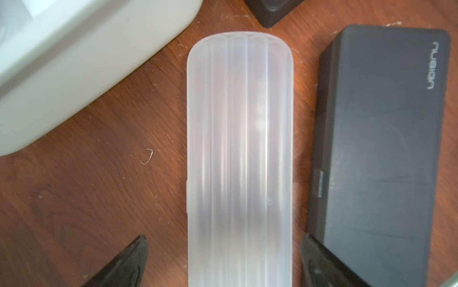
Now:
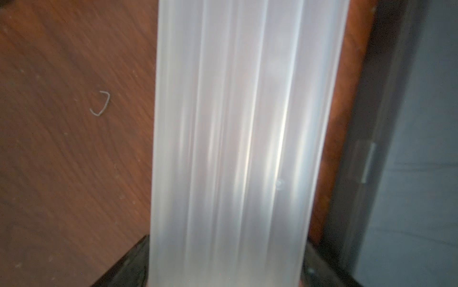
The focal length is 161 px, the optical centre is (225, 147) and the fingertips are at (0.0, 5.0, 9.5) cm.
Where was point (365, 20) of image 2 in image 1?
[312, 92]
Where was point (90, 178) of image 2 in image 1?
[138, 207]
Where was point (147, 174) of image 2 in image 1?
[177, 201]
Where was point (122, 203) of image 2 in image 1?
[160, 223]
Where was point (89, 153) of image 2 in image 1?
[138, 189]
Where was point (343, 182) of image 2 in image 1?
[311, 197]
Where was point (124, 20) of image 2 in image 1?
[162, 105]
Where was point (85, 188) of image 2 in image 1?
[135, 214]
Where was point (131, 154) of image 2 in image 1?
[166, 188]
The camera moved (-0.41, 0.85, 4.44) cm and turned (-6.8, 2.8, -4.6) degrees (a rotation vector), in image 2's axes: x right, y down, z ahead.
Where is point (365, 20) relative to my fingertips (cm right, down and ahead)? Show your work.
In image 1: (312, 92)
Lens distortion: small
Without the rotation = (312, 92) rotated by (6.8, -2.8, 4.6) degrees = (311, 79)
Parallax in y = 79 − 20 = 59 px
Pixels from centre = 79 − 147 = -68 px
Depth = (focal length × move down − pixels from centre × move ahead) / parallax = (161 × 0.85 − (-68) × 4.44) / 59 = (136.85 − (-301.92)) / 59 = 438.77 / 59 = 7.4 cm
Right of the camera ≈ 6.5 cm
Down from the camera ≈ -5.5 cm
From the fingertips = (right, down, depth) − fingertips = (6.5, -5.5, 7.4) − (0.0, 5.0, 9.5) = (6.5, -10.5, -2.1) cm
Would closing now pinch that exact spot? no
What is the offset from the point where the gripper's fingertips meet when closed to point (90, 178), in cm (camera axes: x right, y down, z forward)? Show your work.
In image 1: (138, 207)
Lens distortion: small
Without the rotation = (138, 207) rotated by (6.8, -2.8, 4.6) degrees = (127, 180)
Parallax in x = 127 − 90 = 37 px
Pixels from centre = 127 − 225 = -98 px
Depth = (focal length × move right − pixels from centre × move ahead) / parallax = (161 × (-0.41) − (-98) × 4.44) / 37 = (-66.01 − (-435.12)) / 37 = 369.11 / 37 = 10.0 cm
Right of the camera = (x − centre x) × depth / focal length = (90 − 225) × 10.0 / 161 = -8.4 cm
Down from the camera = (y − centre y) × depth / focal length = (178 − 147) × 10.0 / 161 = 1.9 cm
From the fingertips = (right, down, depth) − fingertips = (-8.4, 1.9, 10.0) − (0.0, 5.0, 9.5) = (-8.4, -3.1, 0.5) cm
Would closing now pinch that exact spot? no
